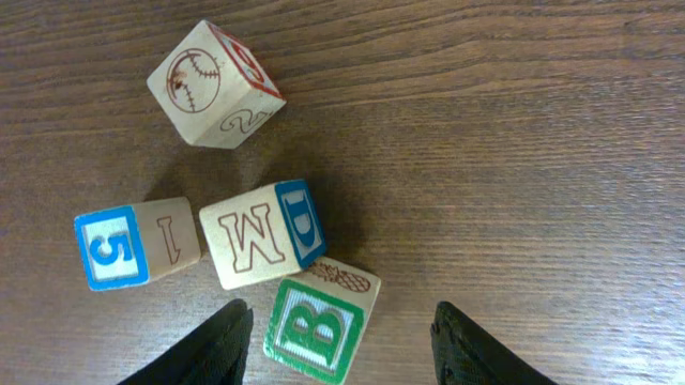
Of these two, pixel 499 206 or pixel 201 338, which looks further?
pixel 499 206

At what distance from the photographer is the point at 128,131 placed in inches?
6.44

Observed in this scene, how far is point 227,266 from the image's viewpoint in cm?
11.9

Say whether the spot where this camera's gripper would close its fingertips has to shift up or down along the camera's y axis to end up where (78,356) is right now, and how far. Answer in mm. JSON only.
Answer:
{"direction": "down", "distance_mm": 53}

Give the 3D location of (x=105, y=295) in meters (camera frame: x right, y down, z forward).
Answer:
(-0.119, 0.053, 0.175)

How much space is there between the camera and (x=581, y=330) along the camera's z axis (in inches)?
4.76

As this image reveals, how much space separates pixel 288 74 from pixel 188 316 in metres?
0.120

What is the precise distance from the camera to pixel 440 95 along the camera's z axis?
127 mm

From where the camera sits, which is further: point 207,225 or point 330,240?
point 330,240

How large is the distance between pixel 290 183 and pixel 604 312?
0.118 metres

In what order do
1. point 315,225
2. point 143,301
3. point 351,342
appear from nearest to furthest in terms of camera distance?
point 351,342
point 315,225
point 143,301

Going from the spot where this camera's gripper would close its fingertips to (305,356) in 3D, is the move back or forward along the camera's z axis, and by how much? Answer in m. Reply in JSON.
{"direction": "forward", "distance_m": 0.019}

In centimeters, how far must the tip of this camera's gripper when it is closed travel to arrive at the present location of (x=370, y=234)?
4.8

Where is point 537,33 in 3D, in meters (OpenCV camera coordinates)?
(0.068, -0.054, 0.118)

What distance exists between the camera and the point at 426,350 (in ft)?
0.444

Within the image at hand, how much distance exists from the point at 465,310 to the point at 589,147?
0.236 feet

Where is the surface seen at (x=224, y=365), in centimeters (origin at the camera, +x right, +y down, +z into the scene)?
(-2.6, 3.9, 7.6)

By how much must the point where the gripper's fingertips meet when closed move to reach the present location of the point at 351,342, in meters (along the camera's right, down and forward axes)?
(0.004, 0.013, 0.016)

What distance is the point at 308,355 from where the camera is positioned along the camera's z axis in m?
0.114

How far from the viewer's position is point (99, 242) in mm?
133

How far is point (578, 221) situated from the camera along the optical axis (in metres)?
0.119

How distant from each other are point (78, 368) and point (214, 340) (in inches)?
6.82

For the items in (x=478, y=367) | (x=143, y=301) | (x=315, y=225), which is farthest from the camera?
(x=143, y=301)

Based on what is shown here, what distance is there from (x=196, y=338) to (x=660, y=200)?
5.62 inches

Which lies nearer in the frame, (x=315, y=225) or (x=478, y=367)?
(x=478, y=367)

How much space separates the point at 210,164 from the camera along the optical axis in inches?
6.04

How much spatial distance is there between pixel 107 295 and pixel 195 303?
52 millimetres
